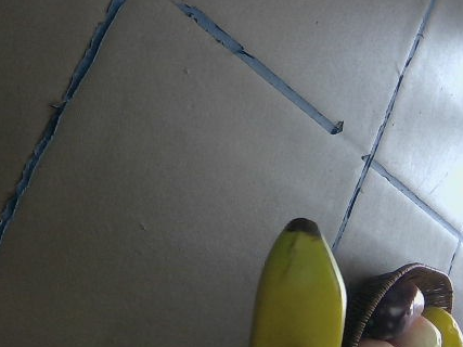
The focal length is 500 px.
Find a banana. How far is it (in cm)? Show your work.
Location: (303, 296)
Edges: (257, 295), (345, 308)
Size in the image = √((345 - 257)² + (308 - 295)²) = 89 px
Actual size ≈ 3.2 cm
Distance from the camera = focal length × actual size / size in the image = 500 × 3.2 / 89 = 18.0 cm
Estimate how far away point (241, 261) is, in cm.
47.8
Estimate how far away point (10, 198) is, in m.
0.313
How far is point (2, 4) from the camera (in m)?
0.289
